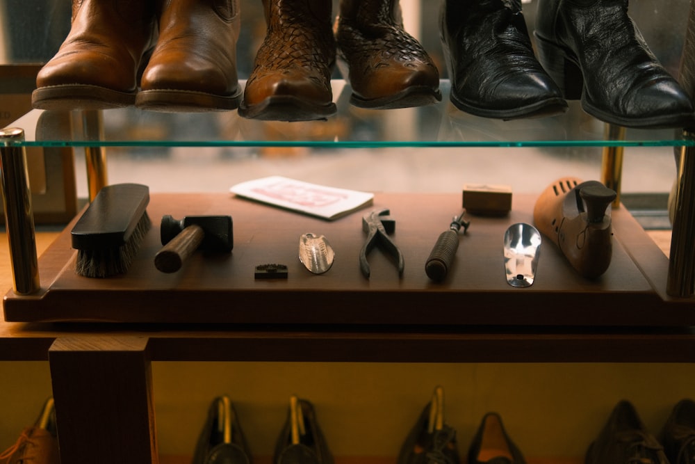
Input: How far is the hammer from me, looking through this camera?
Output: 1.60 m
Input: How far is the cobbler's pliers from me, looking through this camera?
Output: 1.70 m
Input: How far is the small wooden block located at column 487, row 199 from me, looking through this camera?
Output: 1.81 m
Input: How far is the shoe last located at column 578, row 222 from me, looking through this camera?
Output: 1.62 m
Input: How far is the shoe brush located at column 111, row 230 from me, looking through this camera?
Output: 1.59 m
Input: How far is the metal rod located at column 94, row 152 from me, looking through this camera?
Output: 1.86 m
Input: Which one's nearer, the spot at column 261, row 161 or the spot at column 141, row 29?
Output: the spot at column 141, row 29
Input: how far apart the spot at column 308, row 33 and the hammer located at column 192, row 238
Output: 0.31 m
